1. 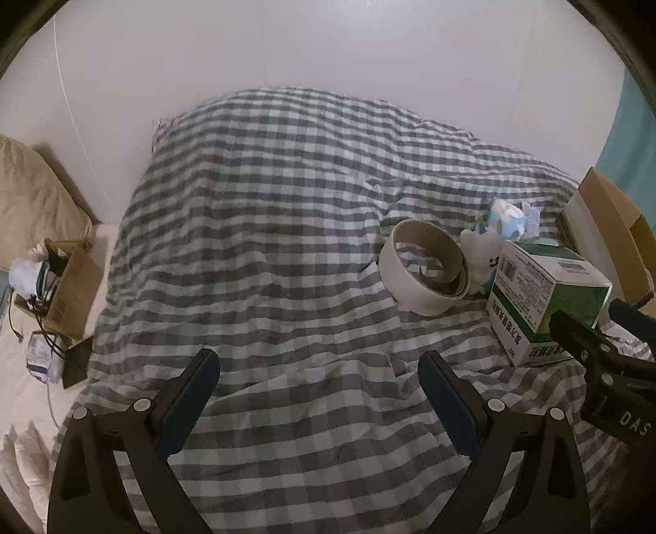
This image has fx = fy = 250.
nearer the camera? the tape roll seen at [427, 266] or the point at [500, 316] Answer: point at [500, 316]
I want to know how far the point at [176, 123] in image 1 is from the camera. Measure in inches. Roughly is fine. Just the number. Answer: 9
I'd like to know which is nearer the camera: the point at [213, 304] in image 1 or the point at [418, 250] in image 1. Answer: point at [213, 304] in image 1
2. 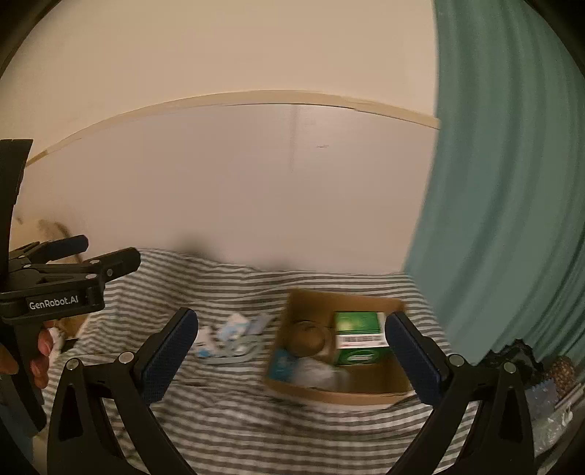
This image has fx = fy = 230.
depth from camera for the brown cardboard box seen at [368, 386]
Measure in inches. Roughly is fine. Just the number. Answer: 13
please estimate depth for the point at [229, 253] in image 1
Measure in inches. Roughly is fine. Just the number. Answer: 8
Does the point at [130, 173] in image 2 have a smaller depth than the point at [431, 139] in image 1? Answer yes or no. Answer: No
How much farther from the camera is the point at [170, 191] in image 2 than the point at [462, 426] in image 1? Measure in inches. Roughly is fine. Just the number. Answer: 17
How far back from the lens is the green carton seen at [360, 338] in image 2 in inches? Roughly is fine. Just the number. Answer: 14
